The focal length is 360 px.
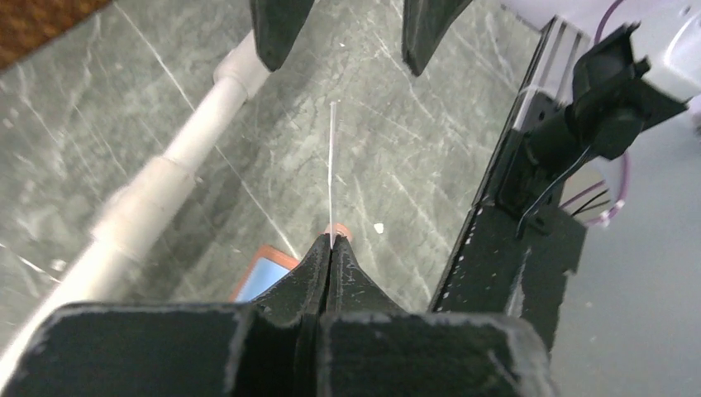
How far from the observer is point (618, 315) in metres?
0.366

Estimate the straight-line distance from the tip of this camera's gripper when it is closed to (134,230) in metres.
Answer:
0.137

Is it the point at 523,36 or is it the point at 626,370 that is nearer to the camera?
the point at 626,370

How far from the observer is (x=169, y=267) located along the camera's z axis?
0.265m

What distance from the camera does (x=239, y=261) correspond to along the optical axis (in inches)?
11.03

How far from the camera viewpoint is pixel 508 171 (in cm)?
39.1

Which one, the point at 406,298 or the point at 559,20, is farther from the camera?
the point at 559,20

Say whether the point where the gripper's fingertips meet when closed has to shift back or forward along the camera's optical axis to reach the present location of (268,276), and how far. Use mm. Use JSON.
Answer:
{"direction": "forward", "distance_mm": 127}

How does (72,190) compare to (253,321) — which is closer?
(253,321)

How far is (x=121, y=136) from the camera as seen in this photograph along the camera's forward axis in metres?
0.291

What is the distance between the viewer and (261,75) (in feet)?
0.957

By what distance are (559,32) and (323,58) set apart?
1.319ft

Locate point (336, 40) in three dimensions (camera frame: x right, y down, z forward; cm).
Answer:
(-1.5, -18.1, 40.4)

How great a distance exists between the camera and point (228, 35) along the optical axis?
36.3cm

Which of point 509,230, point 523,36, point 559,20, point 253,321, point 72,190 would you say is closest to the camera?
point 253,321

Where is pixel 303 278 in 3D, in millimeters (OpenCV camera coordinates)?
(-12, 21, 95)

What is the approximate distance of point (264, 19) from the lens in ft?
0.514

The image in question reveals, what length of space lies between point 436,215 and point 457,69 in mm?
208

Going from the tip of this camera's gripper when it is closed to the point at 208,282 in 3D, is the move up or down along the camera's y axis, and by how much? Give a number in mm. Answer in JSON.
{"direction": "down", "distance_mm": 44}

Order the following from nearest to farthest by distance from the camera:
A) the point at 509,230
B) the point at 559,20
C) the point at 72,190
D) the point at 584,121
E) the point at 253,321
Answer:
1. the point at 253,321
2. the point at 72,190
3. the point at 584,121
4. the point at 509,230
5. the point at 559,20

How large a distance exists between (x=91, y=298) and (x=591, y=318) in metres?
0.422

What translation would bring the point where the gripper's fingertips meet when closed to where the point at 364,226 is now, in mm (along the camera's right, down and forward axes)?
(19, 6, 175)

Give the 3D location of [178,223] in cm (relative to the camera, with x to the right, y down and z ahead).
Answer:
(-13.4, 1.8, 27.8)

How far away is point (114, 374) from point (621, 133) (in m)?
0.386

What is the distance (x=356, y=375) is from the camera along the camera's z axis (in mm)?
30

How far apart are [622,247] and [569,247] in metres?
0.081

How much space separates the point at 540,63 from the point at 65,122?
1.843 ft
